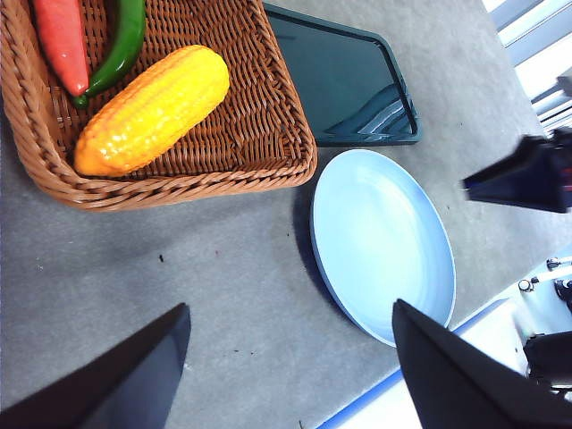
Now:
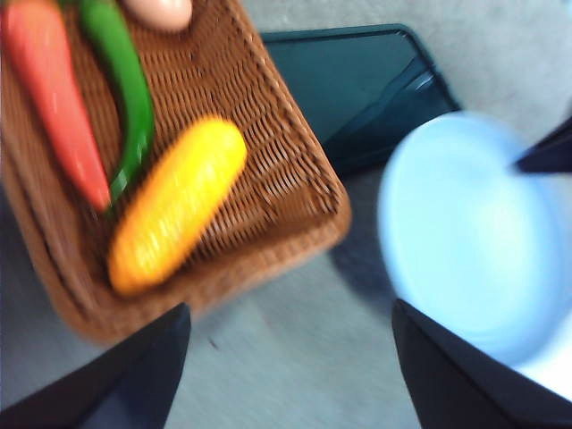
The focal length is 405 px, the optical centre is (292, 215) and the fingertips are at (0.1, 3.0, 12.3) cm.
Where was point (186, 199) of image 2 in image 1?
[167, 102]
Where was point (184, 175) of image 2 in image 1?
[169, 80]
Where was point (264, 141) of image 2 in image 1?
[245, 86]
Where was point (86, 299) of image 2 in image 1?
[57, 158]
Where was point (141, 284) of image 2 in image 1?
[108, 166]
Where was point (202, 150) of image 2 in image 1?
[190, 67]
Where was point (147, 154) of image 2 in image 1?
[131, 65]
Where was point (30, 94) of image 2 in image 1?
out of view
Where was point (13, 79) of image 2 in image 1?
out of view
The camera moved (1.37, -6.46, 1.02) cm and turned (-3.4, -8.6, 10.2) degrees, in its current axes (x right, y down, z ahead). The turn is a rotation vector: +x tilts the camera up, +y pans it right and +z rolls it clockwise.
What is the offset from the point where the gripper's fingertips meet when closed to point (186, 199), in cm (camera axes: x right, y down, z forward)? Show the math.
In image 1: (167, 102)
Lens distortion: small
Without the rotation = (167, 102) rotated by (3.4, 8.6, -10.2) degrees = (210, 99)
Disparity in y = 99 − 199 = -100 px
Pixels from centre = 99 − 215 = -116 px
Depth = (focal length × move down − pixels from centre × move ahead) / disparity = (405 × (-6.46) − (-116) × 1.02) / (-100) = (-2616.3 − (-118.32)) / (-100) = -2497.98 / (-100) = 25.0 cm
Right of the camera = (x − centre x) × depth / focal length = (186 − 292) × 25.0 / 405 = -6.5 cm
Down from the camera = (y − centre y) × depth / focal length = (199 − 215) × 25.0 / 405 = -1.0 cm
From the fingertips = (right, down, depth) − fingertips = (-6.5, -1.0, 25.0) − (0.1, 3.0, 12.3) = (-6.6, -4.0, 12.7) cm
Would the fingertips close on that exact spot? no
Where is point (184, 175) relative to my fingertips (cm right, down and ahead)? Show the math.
In image 1: (169, 80)
Lens distortion: small
Without the rotation = (169, 80) rotated by (3.4, 8.6, -10.2) degrees = (208, 77)
Disparity in y = 77 − 175 = -98 px
Pixels from centre = 77 − 215 = -138 px
Depth = (focal length × move down − pixels from centre × move ahead) / disparity = (405 × (-6.46) − (-138) × 1.02) / (-98) = (-2616.3 − (-140.76)) / (-98) = -2475.54 / (-98) = 25.3 cm
Right of the camera = (x − centre x) × depth / focal length = (184 − 292) × 25.3 / 405 = -6.7 cm
Down from the camera = (y − centre y) × depth / focal length = (175 − 215) × 25.3 / 405 = -2.5 cm
From the fingertips = (right, down, depth) − fingertips = (-6.7, -2.5, 25.3) − (0.1, 3.0, 12.3) = (-6.8, -5.5, 13.0) cm
Would the fingertips close on that exact spot? no
